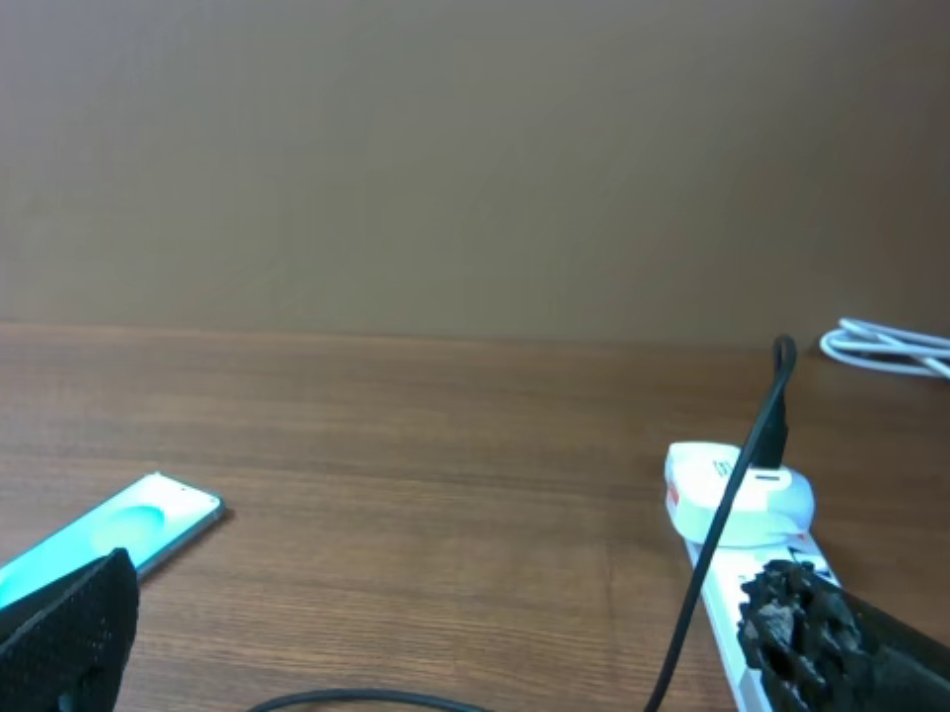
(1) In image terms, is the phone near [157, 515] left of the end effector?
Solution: Yes.
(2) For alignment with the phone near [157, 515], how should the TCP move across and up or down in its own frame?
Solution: Left: 171 mm; down: 170 mm.
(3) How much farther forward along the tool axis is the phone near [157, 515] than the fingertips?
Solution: Roughly 228 mm.
